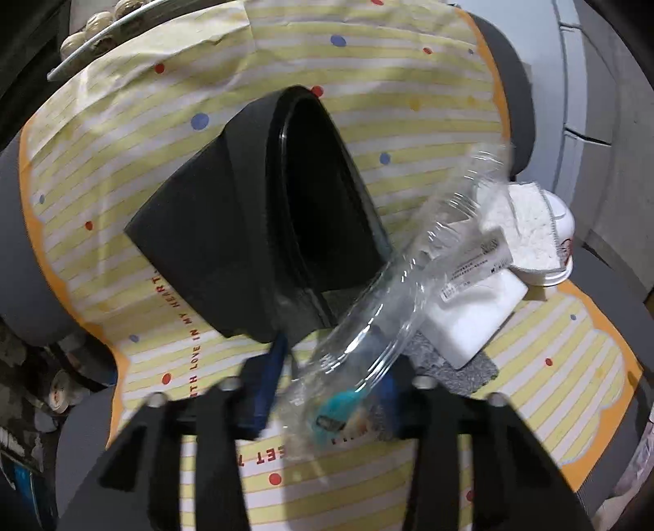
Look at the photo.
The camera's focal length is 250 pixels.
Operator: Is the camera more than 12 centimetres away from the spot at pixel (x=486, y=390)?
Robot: yes
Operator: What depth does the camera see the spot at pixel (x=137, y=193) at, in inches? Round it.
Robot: roughly 6 inches
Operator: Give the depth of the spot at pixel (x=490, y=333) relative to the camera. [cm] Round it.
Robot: roughly 15 centimetres
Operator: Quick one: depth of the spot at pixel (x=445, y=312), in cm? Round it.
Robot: roughly 17 centimetres
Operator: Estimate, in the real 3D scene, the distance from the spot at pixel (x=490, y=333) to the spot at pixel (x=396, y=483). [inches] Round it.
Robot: roughly 5 inches
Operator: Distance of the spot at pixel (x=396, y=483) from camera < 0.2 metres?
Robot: yes
